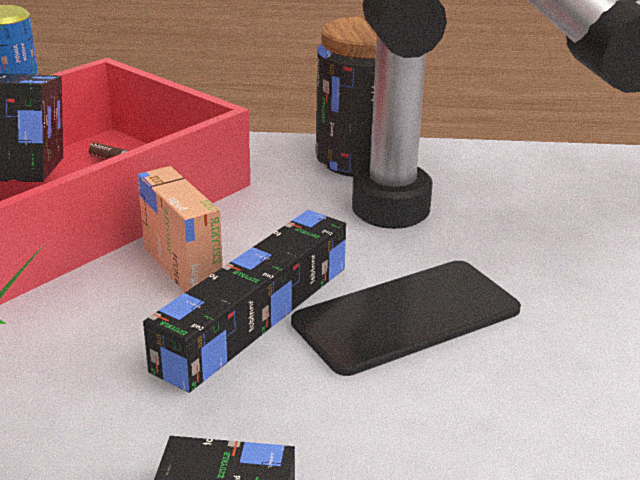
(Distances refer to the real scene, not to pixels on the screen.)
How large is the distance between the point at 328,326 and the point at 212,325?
0.092m

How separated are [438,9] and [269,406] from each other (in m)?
0.322

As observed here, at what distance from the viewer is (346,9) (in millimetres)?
3604

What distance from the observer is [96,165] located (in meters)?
0.688

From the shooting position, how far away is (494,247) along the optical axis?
738 millimetres

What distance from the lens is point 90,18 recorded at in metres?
3.443

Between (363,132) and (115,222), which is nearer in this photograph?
(115,222)

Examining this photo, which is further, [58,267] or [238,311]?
[58,267]

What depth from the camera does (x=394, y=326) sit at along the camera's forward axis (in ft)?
2.056

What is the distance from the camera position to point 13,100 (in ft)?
2.189

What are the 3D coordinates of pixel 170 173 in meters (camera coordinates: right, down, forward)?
(-0.116, -0.052, 0.693)

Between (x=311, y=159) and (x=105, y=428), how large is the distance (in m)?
0.404

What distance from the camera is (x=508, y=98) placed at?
2794 mm

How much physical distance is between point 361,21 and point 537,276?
0.296 m

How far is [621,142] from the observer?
251.9cm

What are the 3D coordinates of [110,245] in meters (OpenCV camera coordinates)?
(-0.169, 0.004, 0.719)

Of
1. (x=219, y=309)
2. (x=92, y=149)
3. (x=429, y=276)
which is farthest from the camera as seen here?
(x=92, y=149)
